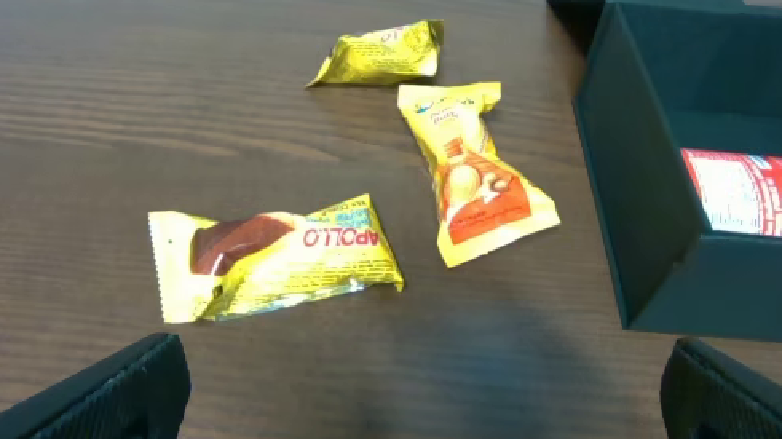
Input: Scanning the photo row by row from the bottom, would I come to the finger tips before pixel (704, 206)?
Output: Yes.
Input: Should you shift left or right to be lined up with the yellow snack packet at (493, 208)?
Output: Right.
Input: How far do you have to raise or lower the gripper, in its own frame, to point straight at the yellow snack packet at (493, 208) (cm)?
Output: 6.2 centimeters down.
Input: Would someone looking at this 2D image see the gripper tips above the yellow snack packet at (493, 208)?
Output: No.
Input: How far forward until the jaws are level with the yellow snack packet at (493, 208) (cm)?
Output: 16.9 centimeters forward.
